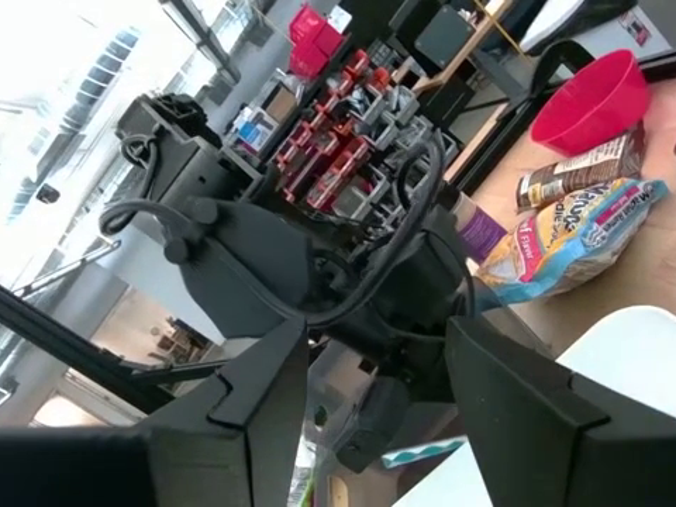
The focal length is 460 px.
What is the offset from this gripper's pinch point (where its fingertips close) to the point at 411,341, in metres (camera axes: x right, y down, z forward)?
(0.036, 0.034, 0.167)

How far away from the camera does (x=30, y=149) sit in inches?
144.77

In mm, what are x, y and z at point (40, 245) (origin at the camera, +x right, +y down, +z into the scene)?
(-2741, -72, 4118)

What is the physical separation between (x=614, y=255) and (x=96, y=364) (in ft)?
2.251

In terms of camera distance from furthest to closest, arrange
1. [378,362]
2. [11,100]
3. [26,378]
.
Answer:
1. [26,378]
2. [11,100]
3. [378,362]

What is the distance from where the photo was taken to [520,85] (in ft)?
8.446

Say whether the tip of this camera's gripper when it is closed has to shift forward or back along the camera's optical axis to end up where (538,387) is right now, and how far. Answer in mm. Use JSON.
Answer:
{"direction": "back", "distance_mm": 40}

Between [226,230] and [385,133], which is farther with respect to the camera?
[385,133]

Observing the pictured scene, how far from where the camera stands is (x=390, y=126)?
7.209ft

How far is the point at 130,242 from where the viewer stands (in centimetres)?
464.7

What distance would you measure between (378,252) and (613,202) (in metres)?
0.189

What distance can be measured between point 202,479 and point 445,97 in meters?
5.017

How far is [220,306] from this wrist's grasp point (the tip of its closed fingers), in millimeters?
140

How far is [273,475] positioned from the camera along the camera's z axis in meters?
0.072

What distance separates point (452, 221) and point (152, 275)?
16.100ft

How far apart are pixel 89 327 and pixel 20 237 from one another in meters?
1.128

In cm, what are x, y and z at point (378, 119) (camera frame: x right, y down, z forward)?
(19.3, -64.8, 219.9)

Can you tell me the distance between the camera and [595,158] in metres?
0.432

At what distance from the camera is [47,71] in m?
3.509

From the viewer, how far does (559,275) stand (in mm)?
311

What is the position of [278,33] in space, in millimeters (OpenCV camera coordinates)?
(-586, -2154, 4435)

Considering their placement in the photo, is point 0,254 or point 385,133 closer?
point 385,133

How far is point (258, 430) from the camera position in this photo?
2.45 inches

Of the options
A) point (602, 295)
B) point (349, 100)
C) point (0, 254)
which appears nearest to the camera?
point (602, 295)

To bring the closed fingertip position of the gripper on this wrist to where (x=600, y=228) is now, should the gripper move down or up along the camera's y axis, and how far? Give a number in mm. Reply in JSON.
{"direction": "up", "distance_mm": 36}

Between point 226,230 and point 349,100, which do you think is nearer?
point 226,230

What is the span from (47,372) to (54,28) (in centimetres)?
315.8
